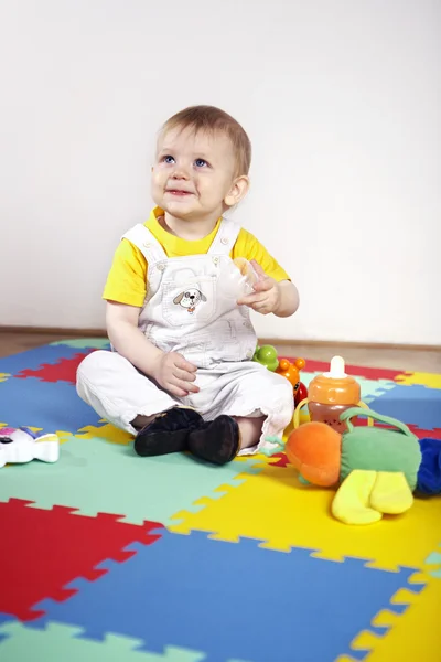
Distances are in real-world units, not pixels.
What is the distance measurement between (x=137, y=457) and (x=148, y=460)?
25 millimetres

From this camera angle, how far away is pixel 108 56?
2355 millimetres

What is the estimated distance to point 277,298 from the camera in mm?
1360

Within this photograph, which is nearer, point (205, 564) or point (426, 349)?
point (205, 564)

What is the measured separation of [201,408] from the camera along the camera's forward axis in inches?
55.4

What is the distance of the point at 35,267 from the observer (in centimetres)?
247

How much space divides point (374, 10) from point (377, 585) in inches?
69.4

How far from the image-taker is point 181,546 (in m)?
0.93

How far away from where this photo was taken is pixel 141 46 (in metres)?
2.33

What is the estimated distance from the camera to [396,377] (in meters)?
1.93

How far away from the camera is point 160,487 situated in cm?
112

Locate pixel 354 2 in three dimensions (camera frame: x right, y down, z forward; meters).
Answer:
(0.35, -0.86, 2.21)

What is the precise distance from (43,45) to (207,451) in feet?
5.24

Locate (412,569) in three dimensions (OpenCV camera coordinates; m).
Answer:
(0.20, 0.25, 0.88)

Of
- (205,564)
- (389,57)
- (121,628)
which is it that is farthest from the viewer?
(389,57)

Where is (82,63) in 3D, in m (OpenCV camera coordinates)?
(-0.39, -0.75, 2.38)

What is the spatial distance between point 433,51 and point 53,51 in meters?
1.05

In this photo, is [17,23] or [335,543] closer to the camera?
[335,543]

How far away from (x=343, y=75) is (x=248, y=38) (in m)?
0.28

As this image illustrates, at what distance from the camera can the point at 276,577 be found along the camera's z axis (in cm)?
86

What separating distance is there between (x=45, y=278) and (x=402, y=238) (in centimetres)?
103

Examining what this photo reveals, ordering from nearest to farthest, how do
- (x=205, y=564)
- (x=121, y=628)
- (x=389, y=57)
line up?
(x=121, y=628) < (x=205, y=564) < (x=389, y=57)
